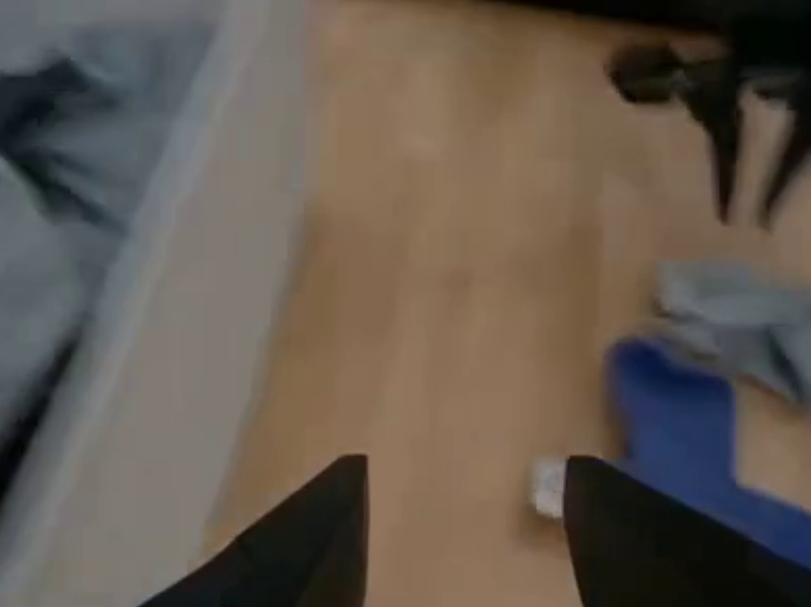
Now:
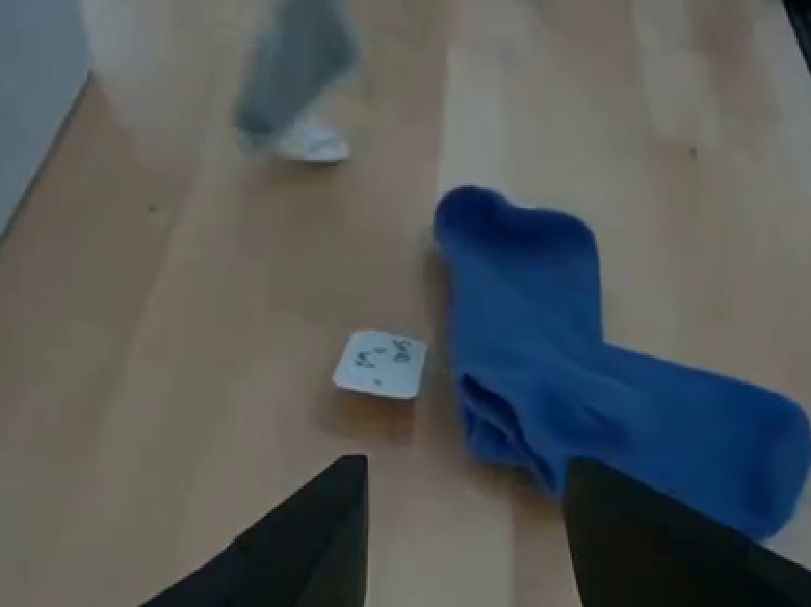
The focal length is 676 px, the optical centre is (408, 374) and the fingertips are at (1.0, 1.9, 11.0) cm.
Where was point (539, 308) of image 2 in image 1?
[689, 453]
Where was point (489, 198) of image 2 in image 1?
[652, 352]
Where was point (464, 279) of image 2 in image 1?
[632, 426]
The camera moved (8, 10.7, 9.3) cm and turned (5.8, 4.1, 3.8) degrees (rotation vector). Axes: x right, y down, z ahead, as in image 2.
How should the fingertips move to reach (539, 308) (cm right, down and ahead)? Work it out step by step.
Same point in image 1: (689, 453)
Lens distortion: small
Without the rotation = (689, 453) rotated by (-5.8, -4.1, -3.8) degrees = (644, 503)
Disparity in y = 503 − 308 = 195 px
Pixels from centre = 503 − 374 = 129 px
Depth = (focal length × move down − pixels from centre × move ahead) / disparity = (676 × 10.7 − 129 × 9.3) / 195 = (7233.2 − 1199.7) / 195 = 6033.5 / 195 = 30.9 cm
Right of the camera = (x − centre x) × depth / focal length = (539 − 408) × 30.9 / 676 = 6.0 cm
Down from the camera = (y − centre y) × depth / focal length = (308 − 374) × 30.9 / 676 = -3.0 cm
From the fingertips = (right, down, depth) − fingertips = (6.0, -3.0, 30.9) − (1.0, 1.9, 11.0) = (5.0, -4.9, 19.9) cm
Is that point where the fingertips would close? no
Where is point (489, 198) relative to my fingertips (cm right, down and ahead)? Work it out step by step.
Same point in image 1: (652, 352)
Lens distortion: small
Without the rotation = (652, 352) rotated by (-5.8, -4.1, -3.8) degrees = (599, 406)
Disparity in y = 406 − 198 = 208 px
Pixels from centre = 406 − 374 = 32 px
Depth = (focal length × move down − pixels from centre × move ahead) / disparity = (676 × 10.7 − 32 × 9.3) / 208 = (7233.2 − 297.6) / 208 = 6935.6 / 208 = 33.3 cm
Right of the camera = (x − centre x) × depth / focal length = (489 − 408) × 33.3 / 676 = 4.0 cm
Down from the camera = (y − centre y) × depth / focal length = (198 − 374) × 33.3 / 676 = -8.7 cm
From the fingertips = (right, down, depth) − fingertips = (4.0, -8.7, 33.3) − (1.0, 1.9, 11.0) = (3.0, -10.6, 22.3) cm
Is that point where the fingertips would close? no
